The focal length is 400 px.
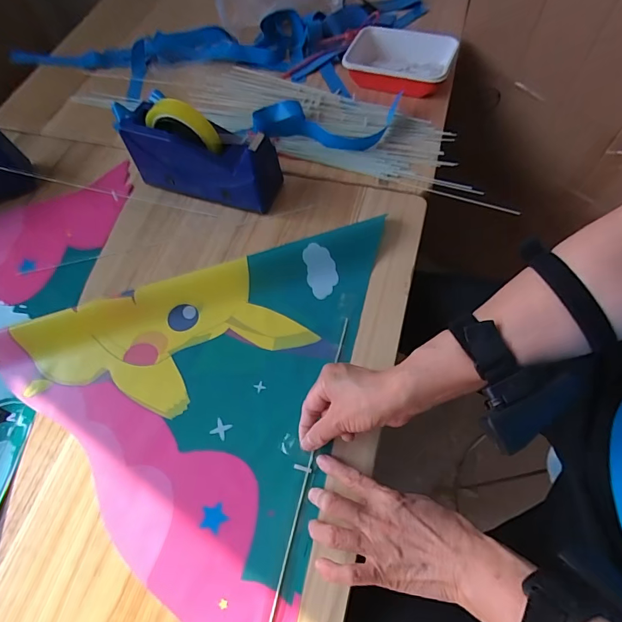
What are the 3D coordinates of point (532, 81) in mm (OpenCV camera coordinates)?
(347, -359, 620)

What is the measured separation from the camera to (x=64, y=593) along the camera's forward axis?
362 millimetres

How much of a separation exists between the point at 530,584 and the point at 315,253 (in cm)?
37.0

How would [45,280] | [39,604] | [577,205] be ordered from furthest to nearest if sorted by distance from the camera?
[577,205] > [45,280] > [39,604]

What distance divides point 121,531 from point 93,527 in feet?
0.100

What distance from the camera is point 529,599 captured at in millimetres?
253

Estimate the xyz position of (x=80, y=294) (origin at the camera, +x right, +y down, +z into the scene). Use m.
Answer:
(-0.315, -0.023, 0.540)

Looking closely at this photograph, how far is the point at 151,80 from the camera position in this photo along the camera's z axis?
2.399 ft

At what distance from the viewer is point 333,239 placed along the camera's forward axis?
50.3 centimetres

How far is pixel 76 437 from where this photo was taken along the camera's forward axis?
1.401ft

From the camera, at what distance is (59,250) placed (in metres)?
0.551

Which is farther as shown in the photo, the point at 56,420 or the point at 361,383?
the point at 56,420

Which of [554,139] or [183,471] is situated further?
[554,139]

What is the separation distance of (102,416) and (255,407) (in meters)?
0.169

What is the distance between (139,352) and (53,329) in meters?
0.106

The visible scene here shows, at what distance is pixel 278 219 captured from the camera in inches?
21.66

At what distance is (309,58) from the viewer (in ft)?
2.357

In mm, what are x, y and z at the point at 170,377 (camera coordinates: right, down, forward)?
(-160, 76, 453)

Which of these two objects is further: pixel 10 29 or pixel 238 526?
pixel 10 29

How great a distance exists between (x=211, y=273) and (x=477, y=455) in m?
0.681

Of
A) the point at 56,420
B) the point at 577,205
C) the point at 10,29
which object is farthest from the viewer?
the point at 10,29

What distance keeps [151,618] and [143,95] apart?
802 millimetres

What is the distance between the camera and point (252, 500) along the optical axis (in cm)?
38.8
